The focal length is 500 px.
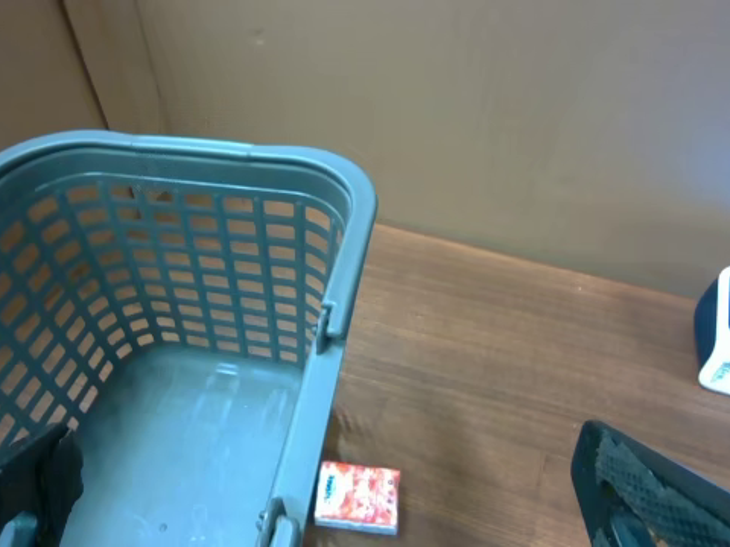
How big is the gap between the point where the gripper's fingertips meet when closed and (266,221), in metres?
0.323

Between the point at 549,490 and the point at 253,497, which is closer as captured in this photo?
the point at 253,497

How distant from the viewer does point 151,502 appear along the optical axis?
0.430m

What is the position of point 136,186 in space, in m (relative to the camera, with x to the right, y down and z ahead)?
(-0.192, -0.073, 0.399)

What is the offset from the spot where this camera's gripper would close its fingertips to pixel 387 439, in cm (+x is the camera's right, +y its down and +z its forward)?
(3.0, 13.7, 41.5)

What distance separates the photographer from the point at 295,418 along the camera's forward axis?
22.4 centimetres

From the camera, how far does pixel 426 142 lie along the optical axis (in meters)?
0.653

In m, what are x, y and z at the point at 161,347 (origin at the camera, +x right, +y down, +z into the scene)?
(-0.226, 0.082, 0.531)

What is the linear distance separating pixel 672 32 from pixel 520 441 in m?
0.425

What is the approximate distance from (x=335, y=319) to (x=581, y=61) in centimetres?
44.4

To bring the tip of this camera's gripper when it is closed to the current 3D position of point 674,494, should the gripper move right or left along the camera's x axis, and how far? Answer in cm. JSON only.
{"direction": "right", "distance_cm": 5.1}

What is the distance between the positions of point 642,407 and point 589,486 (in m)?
0.528

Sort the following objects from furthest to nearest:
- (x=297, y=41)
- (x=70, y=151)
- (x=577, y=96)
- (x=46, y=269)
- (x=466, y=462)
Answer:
1. (x=297, y=41)
2. (x=577, y=96)
3. (x=466, y=462)
4. (x=46, y=269)
5. (x=70, y=151)

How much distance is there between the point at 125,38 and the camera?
0.651 metres

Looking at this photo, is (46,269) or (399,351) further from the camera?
(399,351)

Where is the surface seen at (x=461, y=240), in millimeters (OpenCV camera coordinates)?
(140, -48, 739)

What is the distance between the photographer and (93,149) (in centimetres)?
38.5

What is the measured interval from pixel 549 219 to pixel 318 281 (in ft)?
1.258

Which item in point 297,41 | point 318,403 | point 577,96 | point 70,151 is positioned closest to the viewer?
point 318,403

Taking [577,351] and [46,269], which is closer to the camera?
[46,269]

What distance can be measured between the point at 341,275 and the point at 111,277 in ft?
0.970

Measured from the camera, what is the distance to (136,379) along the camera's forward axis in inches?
20.09

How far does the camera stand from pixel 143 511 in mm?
423

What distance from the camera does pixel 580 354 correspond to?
0.593 m

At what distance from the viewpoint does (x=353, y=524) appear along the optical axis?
0.427 meters

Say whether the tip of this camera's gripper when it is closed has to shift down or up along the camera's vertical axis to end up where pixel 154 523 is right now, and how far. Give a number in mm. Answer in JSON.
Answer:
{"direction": "down", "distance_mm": 186}

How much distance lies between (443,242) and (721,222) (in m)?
0.328
